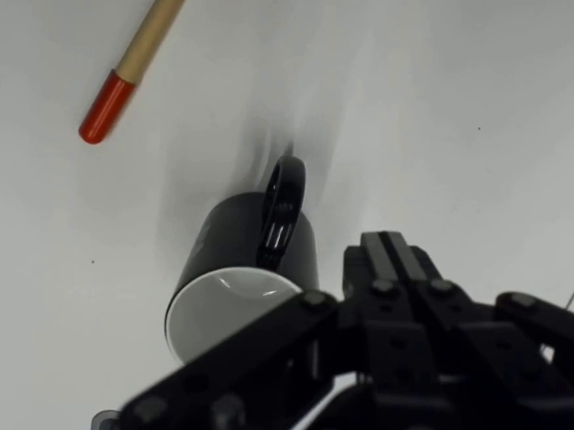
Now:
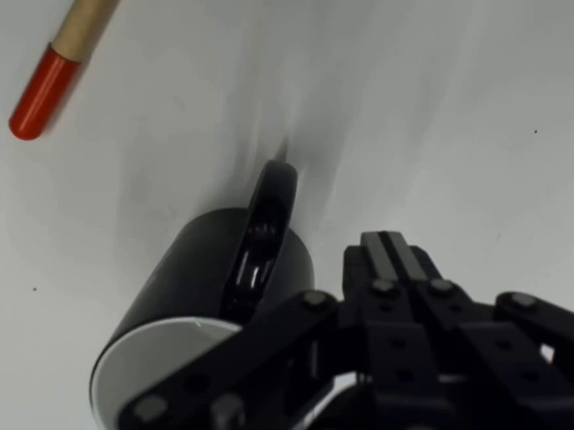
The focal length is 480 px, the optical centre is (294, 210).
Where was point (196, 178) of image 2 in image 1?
[224, 170]
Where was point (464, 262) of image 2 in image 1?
[431, 230]
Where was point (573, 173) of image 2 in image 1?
[510, 159]
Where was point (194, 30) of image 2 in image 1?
[222, 58]
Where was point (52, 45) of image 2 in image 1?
[115, 71]
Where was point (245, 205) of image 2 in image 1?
[263, 190]
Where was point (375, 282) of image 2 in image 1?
on the gripper
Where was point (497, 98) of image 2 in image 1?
[451, 104]
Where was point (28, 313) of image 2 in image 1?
[87, 282]
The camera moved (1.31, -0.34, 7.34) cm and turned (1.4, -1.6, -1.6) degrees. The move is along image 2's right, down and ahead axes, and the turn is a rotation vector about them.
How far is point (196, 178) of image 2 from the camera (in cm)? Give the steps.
In image 1: (224, 170)
Lens distortion: small
With the camera's turn undone = (224, 170) rotated by (-1.4, 1.6, 1.6) degrees = (239, 180)
Shift in x = 239 - 196 = 43 px
Pixels from centre = 239 - 294 = -55 px
Depth = (focal length · move right - pixels from centre · move ahead) / shift = (480 · 1.31 - (-55) · 7.34) / 43 = (628.8 - (-403.7)) / 43 = 1032.5 / 43 = 24.0 cm
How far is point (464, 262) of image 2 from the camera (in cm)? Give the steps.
In image 1: (431, 230)
Lens distortion: small
With the camera's turn undone = (431, 230) rotated by (-1.4, 1.6, 1.6) degrees = (445, 246)
Shift in x = 445 - 464 = -19 px
Pixels from centre = 445 - 294 = 151 px
Depth = (focal length · move right - pixels from centre · move ahead) / shift = (480 · 1.31 - 151 · 7.34) / (-19) = (628.8 - 1108.34) / (-19) = -479.54 / (-19) = 25.2 cm
